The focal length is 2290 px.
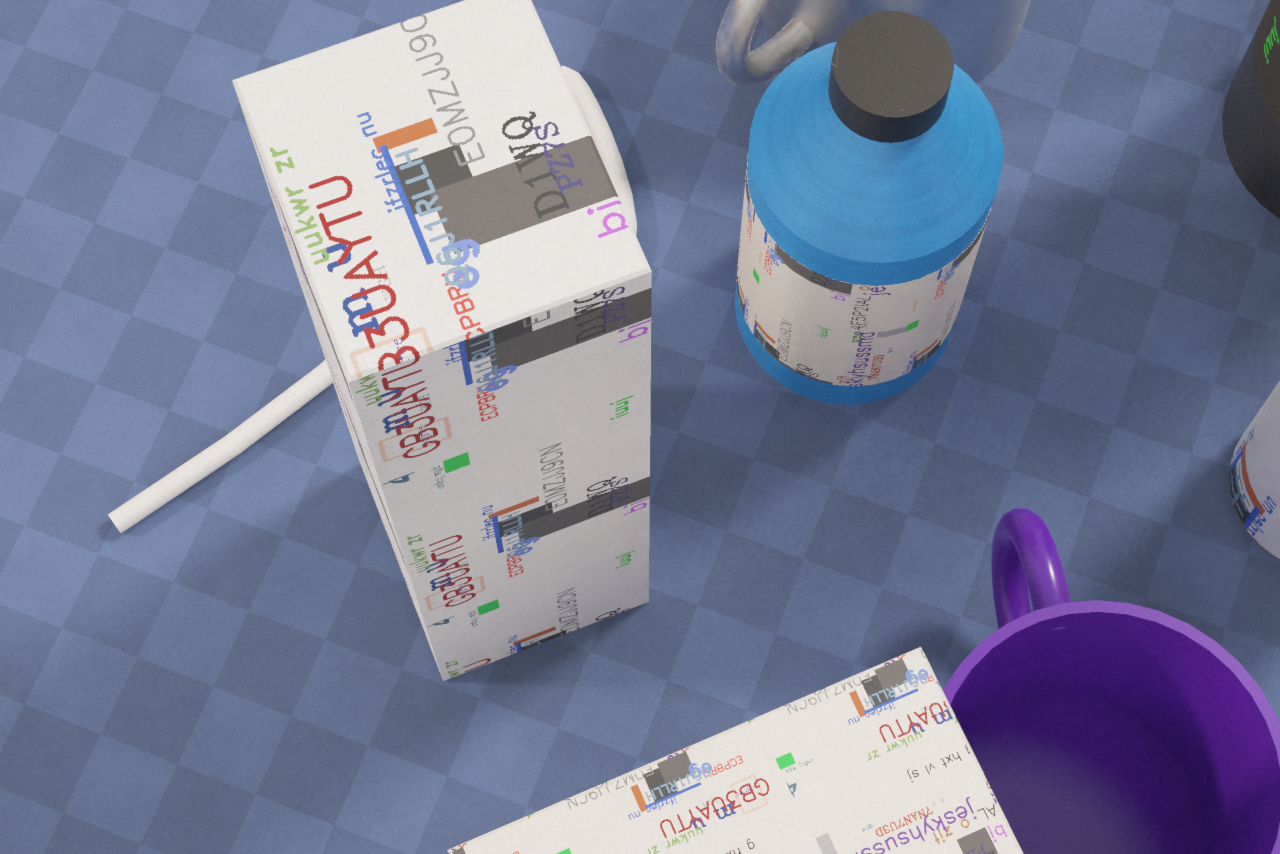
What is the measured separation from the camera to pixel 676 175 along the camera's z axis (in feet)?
2.335

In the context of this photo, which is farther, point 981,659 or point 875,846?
point 981,659

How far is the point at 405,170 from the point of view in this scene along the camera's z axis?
458 millimetres

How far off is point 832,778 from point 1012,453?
0.226m

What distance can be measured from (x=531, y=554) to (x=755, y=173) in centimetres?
11.6

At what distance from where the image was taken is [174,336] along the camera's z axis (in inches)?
27.26

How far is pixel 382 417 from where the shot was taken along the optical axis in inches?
18.27

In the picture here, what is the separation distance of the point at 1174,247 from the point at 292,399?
273 mm

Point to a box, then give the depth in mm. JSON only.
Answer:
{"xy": [472, 317], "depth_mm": 446}

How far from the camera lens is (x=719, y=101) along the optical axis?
721 millimetres

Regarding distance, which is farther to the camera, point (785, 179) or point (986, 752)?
point (986, 752)

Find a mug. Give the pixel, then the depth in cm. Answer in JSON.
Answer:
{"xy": [1112, 720], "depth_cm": 64.5}

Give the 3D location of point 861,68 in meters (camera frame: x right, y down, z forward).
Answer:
(0.054, -0.088, 0.562)

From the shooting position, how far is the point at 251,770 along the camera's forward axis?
0.644 meters

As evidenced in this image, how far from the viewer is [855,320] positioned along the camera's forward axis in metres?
0.626

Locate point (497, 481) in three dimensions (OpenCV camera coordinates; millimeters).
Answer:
(-33, 12, 523)

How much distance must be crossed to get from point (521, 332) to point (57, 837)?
0.876 feet

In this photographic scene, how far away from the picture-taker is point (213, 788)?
643 mm

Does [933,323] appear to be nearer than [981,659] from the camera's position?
No
